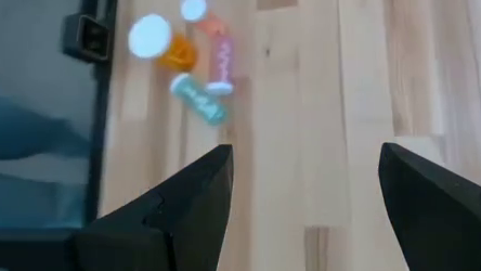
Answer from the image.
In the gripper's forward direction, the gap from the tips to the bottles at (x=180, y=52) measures 10.4 in.
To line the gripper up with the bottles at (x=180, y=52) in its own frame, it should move 4.4 in left and 1.1 in down.
